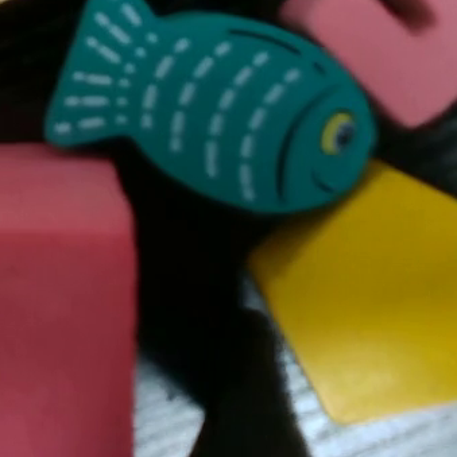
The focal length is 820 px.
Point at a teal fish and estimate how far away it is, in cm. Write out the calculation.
Pixel: (235, 104)
Endpoints: (70, 50), (369, 157)
Size in the image = √((369 − 70)² + (157 − 50)²) = 318 px
Real size ≈ 4.1 cm
Distance from the camera = focal length × real size ÷ size in the image = 820 × 4.1 ÷ 318 = 10.6 cm
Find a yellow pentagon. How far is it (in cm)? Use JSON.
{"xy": [390, 286], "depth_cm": 11.4}
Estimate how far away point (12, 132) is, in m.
0.109
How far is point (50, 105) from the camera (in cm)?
10.0
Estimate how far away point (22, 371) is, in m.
0.083
